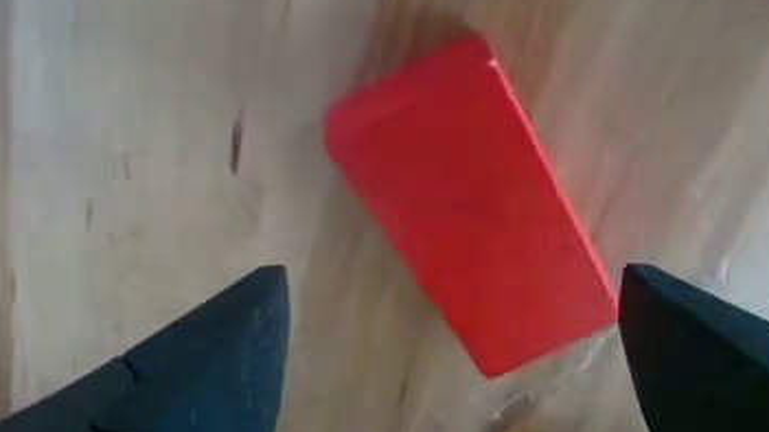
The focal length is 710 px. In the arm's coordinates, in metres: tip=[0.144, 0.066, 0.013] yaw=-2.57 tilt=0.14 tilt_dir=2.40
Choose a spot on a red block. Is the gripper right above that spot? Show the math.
Red block: at (432, 139)
Going straight down, the gripper lands at: (451, 235)
Offset right in the picture ≈ -0.003 m
Offset up in the picture ≈ 0.019 m
Picture right, in the arm's axes = (cos(yaw), sin(yaw)) = (cos(-2.57), sin(-2.57)) = (-0.841, -0.541)
Picture up, in the arm's axes = (-sin(yaw), cos(yaw)) = (0.541, -0.841)
Move = offset right * picture right + offset up * picture up = -0.003 * (-0.841, -0.541) + 0.019 * (0.541, -0.841) = (0.013, -0.014) m
New position = tip + move = (0.144, 0.066) + (0.013, -0.014) = (0.157, 0.052) m
Distance to move = sqrt(0.013^2 + (-0.014)^2) = 0.019 m
Lined up (within 0.02 m)? 0.019 < 0.02, so yes
